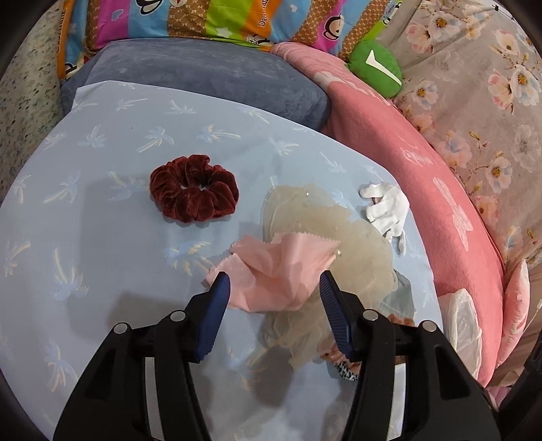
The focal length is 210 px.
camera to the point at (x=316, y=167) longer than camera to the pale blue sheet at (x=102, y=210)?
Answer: Yep
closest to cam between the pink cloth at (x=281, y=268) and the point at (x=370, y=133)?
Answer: The pink cloth at (x=281, y=268)
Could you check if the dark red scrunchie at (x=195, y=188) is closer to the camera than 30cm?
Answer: Yep
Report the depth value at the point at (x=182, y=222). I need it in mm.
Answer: 167mm
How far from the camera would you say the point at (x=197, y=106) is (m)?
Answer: 0.265m
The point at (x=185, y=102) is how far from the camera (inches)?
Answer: 10.3in
